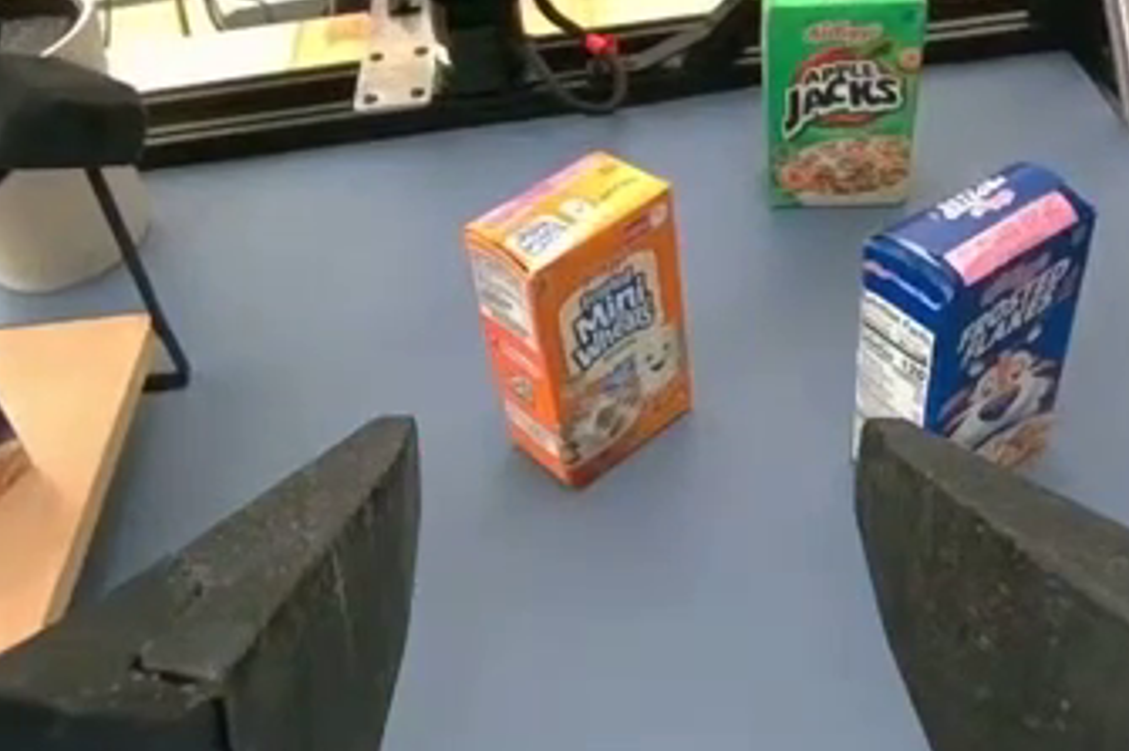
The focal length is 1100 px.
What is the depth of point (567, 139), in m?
0.658
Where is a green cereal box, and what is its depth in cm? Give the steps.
Pixel: (844, 11)
Edges: (766, 84), (918, 84)
Span in pixels = 918 - 766 = 152 px
Real span ≈ 7.3 cm
Depth = focal length × real span / span in pixels = 1100 × 7.3 / 152 = 52.8 cm
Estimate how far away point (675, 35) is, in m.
0.677
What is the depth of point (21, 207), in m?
0.565
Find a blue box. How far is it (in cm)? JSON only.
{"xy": [979, 264], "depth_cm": 35.9}
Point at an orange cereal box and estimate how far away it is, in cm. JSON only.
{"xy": [574, 250], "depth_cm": 39.7}
